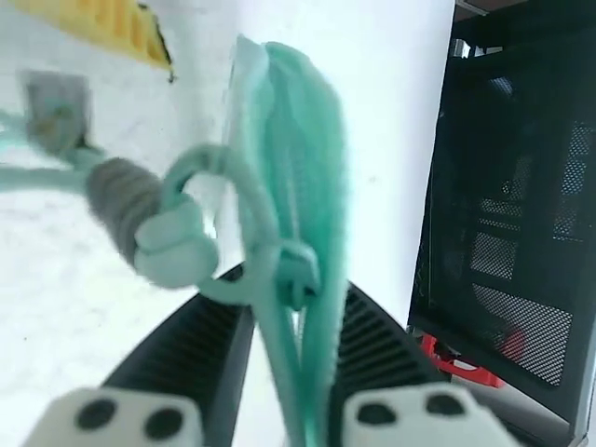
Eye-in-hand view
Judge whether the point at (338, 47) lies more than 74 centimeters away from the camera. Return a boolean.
False
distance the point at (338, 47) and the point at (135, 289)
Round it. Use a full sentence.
distance from the point at (338, 47) to the point at (135, 289) is roughly 26 centimeters
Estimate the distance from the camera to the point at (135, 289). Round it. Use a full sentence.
The point at (135, 289) sits 26 centimeters from the camera.
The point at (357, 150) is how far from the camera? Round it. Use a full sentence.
In this image, the depth of the point at (357, 150) is roughly 40 centimeters.
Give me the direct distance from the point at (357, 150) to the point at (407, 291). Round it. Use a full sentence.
Taking depth into account, the point at (357, 150) and the point at (407, 291) are 19 centimeters apart.
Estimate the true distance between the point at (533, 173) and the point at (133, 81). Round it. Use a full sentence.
Between the point at (533, 173) and the point at (133, 81), the distance is 46 centimeters.
